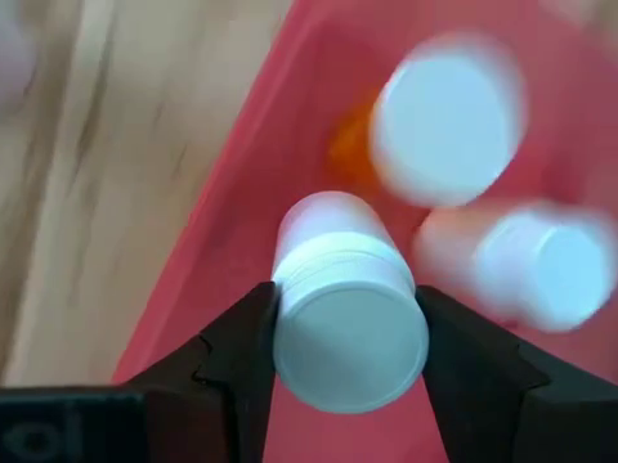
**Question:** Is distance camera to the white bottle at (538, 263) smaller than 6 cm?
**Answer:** nope

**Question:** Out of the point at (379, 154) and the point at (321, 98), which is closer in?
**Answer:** I'd say the point at (379, 154).

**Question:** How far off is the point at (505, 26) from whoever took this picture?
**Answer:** Roughly 19.8 cm from the viewpoint.

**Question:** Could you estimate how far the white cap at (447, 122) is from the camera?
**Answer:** Approximately 12.4 cm.

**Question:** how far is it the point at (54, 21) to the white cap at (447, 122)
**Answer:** 14.7 cm

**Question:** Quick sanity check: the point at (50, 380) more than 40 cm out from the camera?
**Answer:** nope

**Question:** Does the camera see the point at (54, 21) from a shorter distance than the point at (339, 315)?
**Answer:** nope

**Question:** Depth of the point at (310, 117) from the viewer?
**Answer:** It's 18.2 cm away.

